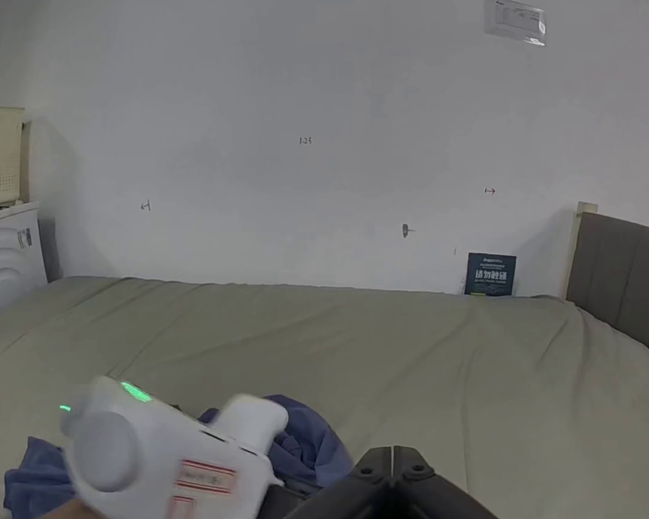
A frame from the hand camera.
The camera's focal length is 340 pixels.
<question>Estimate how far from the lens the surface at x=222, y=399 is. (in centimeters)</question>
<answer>49.6 centimeters</answer>
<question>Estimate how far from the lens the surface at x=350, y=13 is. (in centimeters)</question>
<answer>94.9 centimeters</answer>
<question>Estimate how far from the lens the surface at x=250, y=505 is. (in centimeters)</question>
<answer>17.3 centimeters</answer>
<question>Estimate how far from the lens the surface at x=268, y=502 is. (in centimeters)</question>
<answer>18.6 centimeters</answer>
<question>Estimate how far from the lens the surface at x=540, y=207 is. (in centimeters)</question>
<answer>97.7 centimeters</answer>
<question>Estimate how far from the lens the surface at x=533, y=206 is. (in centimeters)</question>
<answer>98.2 centimeters</answer>
